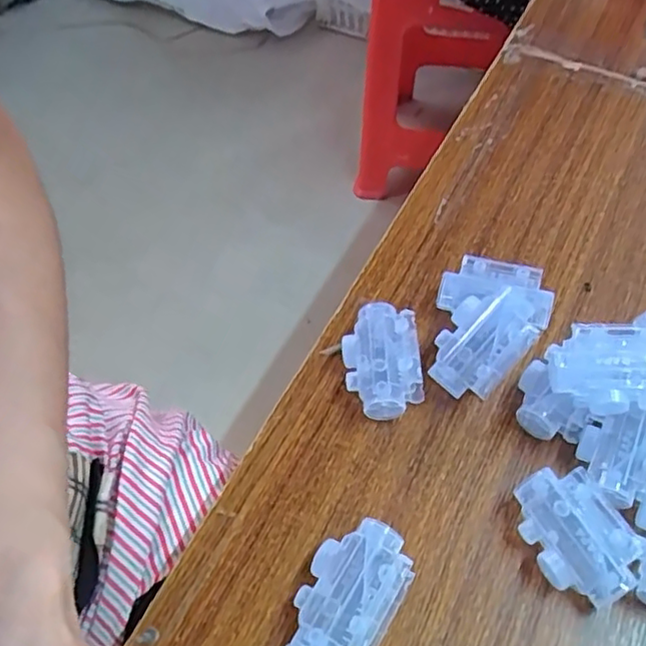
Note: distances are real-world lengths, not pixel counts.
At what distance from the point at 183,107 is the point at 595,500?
1.575 meters

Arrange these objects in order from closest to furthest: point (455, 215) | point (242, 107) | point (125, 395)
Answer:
1. point (455, 215)
2. point (125, 395)
3. point (242, 107)

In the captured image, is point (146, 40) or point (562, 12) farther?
point (146, 40)

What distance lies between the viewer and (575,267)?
1.355 feet

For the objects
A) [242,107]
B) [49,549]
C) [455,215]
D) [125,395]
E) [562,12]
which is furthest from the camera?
[242,107]

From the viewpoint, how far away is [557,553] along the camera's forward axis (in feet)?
0.975

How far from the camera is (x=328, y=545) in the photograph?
31.6 centimetres

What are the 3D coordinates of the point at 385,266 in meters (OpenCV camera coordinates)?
(0.044, -0.038, 0.435)

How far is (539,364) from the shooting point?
35.9 cm

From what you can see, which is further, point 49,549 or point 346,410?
point 346,410

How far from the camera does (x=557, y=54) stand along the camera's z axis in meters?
0.538

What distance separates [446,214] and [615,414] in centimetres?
19.6

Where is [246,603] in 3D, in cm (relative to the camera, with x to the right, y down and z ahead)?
(-3.8, 14.4, 32.1)

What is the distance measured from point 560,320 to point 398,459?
140 mm

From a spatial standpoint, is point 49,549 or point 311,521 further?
point 311,521

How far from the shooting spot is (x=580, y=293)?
0.402 meters

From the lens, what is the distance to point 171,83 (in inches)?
65.65

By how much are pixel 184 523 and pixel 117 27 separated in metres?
1.607

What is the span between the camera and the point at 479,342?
35.9 cm

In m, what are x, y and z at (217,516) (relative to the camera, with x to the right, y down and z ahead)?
(-0.057, 0.107, 0.349)

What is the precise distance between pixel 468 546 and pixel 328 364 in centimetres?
13.8

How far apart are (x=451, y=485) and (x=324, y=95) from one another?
4.400ft

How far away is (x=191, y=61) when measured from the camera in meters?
1.676
